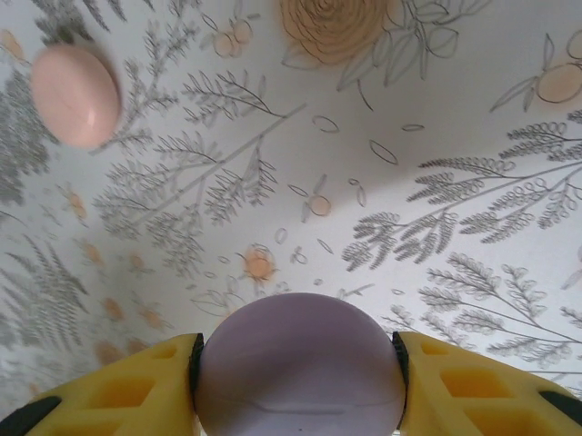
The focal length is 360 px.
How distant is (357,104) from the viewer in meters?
0.130

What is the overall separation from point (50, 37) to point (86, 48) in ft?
0.092

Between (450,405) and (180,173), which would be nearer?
(450,405)

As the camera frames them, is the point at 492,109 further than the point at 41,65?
No

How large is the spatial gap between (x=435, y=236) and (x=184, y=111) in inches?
4.85

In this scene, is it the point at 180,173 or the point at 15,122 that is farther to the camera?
the point at 15,122

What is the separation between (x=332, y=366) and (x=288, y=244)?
0.308 feet

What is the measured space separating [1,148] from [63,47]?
127 millimetres

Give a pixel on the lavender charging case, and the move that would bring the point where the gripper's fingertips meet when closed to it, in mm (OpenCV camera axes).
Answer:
(300, 359), offset (0, -6, -20)

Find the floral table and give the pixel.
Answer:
(455, 127)

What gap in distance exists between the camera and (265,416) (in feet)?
0.245

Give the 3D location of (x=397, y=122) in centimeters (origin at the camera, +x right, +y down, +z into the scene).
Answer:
(3.7, -3.4, 12.6)

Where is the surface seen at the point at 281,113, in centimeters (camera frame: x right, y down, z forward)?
(-0.5, -4.3, 14.5)

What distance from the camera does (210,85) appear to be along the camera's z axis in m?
0.155

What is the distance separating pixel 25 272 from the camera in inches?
11.44

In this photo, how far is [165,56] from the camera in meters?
0.159

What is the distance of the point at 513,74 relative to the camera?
0.107m

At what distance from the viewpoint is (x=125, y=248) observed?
0.721ft

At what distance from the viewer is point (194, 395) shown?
0.264 feet
